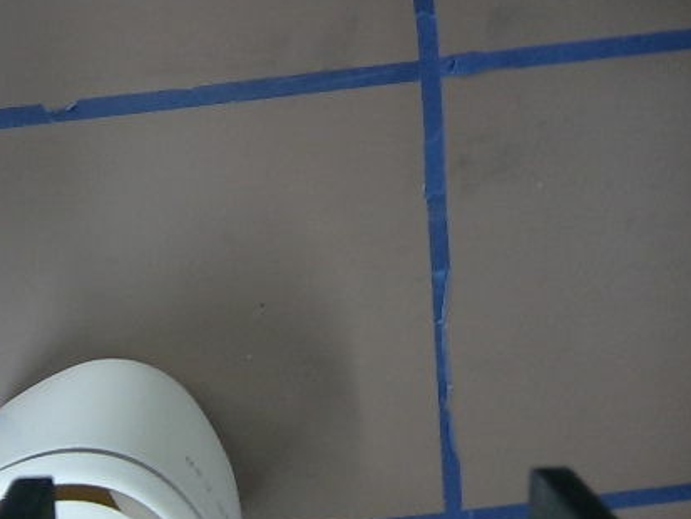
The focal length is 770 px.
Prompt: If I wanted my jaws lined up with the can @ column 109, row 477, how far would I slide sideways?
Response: Probably 53 millimetres to the left.

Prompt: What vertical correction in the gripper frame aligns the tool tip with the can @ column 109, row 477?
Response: It's 42 millimetres down in the gripper's frame.

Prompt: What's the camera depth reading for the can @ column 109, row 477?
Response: I'd estimate 262 millimetres.

